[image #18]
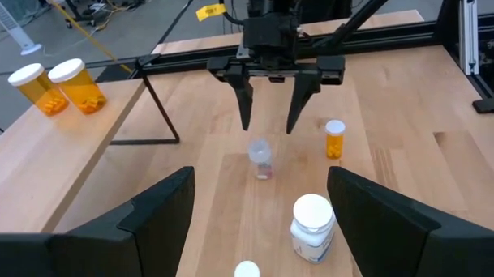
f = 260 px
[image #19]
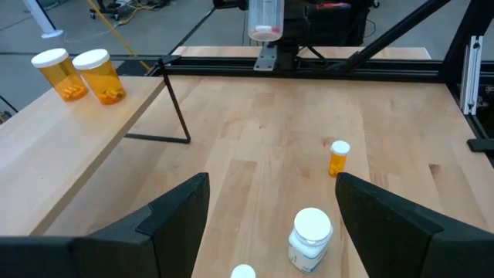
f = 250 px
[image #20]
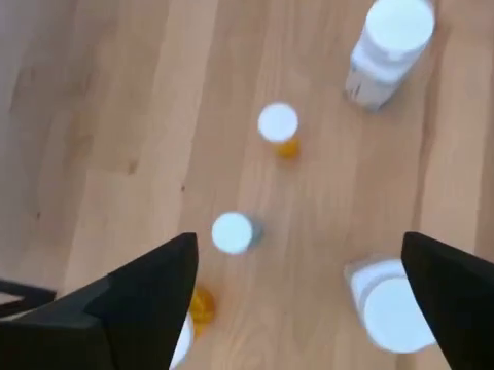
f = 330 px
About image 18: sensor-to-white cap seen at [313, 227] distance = 0.258 m.
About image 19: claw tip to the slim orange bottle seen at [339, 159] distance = 0.293 m.
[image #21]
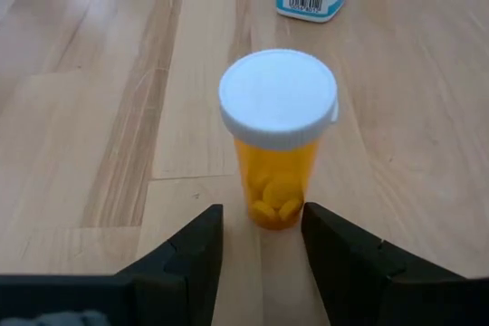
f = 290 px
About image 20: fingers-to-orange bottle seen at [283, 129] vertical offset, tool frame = Up 0.017 m.
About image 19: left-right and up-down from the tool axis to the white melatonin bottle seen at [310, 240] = Right 0.053 m / down 0.129 m.
